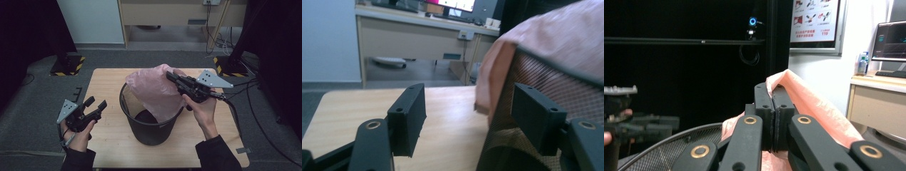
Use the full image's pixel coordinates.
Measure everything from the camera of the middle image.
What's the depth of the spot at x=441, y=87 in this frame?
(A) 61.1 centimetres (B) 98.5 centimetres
(A)
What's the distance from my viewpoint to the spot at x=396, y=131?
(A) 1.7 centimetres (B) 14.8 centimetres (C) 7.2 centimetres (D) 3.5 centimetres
(C)
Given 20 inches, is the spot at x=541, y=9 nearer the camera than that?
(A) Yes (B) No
(B)
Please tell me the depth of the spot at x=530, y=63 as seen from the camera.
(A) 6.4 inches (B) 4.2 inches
(A)
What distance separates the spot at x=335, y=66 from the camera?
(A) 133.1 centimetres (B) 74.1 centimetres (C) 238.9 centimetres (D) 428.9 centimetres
(A)
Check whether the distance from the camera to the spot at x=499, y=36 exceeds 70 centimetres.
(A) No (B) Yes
(B)
